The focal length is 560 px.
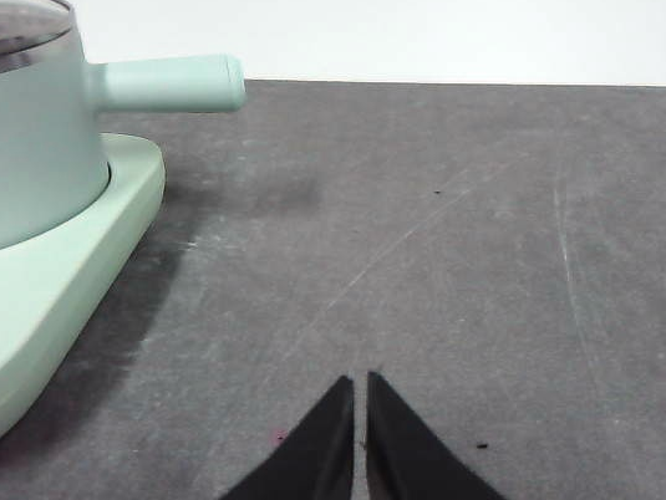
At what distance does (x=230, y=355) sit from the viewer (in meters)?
0.294

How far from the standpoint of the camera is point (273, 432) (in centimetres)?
25.3

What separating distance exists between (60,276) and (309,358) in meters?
0.124

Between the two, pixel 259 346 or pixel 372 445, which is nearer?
pixel 372 445

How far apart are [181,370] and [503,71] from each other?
0.548 meters

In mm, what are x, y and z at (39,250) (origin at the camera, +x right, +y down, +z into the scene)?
(-141, 0, 278)

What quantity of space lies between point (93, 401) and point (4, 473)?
0.148 ft

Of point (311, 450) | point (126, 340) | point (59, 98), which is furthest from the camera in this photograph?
point (126, 340)

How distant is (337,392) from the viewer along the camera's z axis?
0.368ft

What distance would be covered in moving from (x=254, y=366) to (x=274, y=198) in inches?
7.14

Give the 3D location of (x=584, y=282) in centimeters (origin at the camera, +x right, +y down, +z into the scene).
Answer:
(15.7, 2.1, 34.5)

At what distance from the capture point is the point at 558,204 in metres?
0.429

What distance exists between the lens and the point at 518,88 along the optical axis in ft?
2.206

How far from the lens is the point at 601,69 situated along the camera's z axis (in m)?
0.658

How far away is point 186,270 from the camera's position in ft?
1.176

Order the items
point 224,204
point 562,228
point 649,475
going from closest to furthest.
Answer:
point 649,475, point 562,228, point 224,204

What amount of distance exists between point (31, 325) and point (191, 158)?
0.942ft

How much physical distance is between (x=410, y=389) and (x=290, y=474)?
20.0 centimetres

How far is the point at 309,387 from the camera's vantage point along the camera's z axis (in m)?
0.275

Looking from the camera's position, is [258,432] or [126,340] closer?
[258,432]

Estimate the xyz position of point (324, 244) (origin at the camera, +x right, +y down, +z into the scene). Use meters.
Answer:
(-0.006, -0.004, 0.384)

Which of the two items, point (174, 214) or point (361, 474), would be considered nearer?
point (361, 474)

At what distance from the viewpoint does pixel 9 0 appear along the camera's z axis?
32.0 centimetres
